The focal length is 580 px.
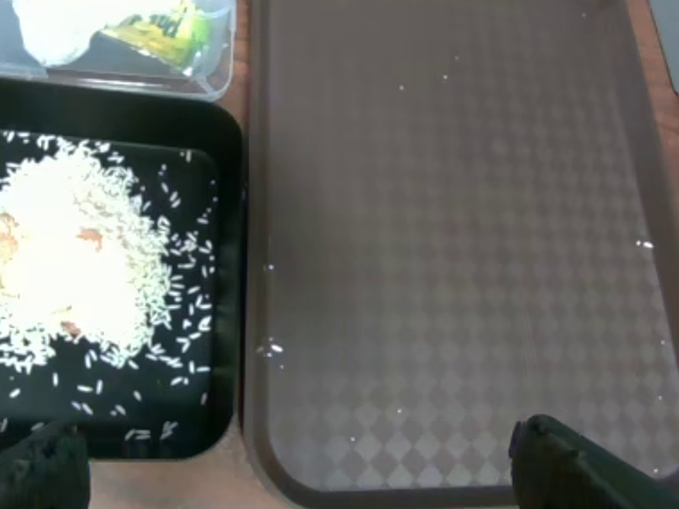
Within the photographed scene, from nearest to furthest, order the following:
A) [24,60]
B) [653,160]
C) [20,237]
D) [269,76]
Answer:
[20,237]
[24,60]
[269,76]
[653,160]

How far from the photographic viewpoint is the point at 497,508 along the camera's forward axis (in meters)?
0.321

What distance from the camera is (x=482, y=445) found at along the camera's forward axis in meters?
0.343

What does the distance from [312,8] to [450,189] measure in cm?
15.8

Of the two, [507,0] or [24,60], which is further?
[507,0]

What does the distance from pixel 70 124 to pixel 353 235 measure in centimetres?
17.8

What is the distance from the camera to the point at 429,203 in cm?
38.1

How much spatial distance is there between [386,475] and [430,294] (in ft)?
0.356

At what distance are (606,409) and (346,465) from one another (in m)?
0.171

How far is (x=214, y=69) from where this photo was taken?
0.354 meters

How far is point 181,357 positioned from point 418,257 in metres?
0.155

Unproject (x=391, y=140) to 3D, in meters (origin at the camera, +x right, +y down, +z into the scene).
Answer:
(0.033, -0.075, 0.387)

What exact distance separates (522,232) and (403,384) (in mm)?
134

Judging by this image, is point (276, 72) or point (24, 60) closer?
point (24, 60)

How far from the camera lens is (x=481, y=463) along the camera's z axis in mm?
339

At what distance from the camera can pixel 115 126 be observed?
32.6 centimetres

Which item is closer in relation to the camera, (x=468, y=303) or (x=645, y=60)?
(x=468, y=303)

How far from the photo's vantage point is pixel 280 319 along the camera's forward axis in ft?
1.085

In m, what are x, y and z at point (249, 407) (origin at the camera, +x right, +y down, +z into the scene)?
(-0.048, 0.081, 0.308)

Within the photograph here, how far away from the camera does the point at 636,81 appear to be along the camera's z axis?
1.508ft

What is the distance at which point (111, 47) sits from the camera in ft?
1.087

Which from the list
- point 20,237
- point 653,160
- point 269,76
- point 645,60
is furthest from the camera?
point 645,60

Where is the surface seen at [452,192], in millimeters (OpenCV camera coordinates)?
(73, -41, 389)
